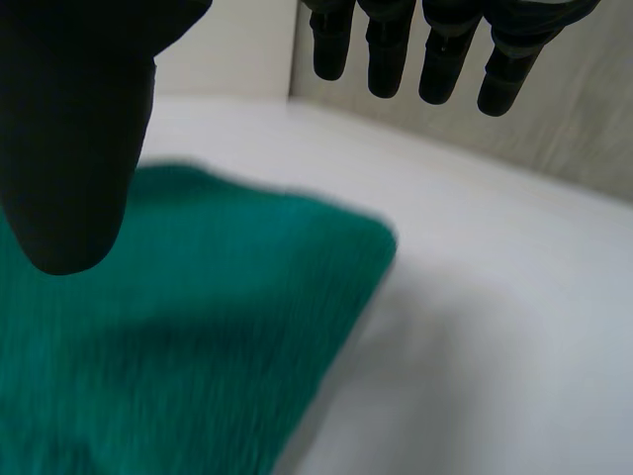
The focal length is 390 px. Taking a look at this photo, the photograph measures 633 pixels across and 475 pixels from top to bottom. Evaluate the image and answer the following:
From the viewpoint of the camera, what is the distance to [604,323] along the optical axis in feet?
0.83

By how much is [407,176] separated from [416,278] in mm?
230

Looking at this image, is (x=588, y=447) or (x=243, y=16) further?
(x=243, y=16)

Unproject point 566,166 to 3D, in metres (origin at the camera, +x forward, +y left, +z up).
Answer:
(0.559, -0.366, 0.098)

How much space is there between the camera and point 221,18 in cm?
73.7

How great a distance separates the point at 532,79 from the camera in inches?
22.10

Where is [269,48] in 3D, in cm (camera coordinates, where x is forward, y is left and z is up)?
(82.7, 9.3, 39.5)

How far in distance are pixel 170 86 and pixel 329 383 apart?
2.310 feet

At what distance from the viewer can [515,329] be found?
9.31 inches

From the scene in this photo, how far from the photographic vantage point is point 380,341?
0.696 ft

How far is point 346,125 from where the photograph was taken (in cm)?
70.8

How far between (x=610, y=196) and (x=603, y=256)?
0.805 feet

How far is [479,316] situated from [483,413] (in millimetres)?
76

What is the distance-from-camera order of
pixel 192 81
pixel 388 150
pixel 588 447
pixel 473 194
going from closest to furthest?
pixel 588 447
pixel 473 194
pixel 388 150
pixel 192 81

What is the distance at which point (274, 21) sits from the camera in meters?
0.81

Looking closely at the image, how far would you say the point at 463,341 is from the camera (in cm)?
22.0

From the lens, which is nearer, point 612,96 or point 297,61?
point 612,96
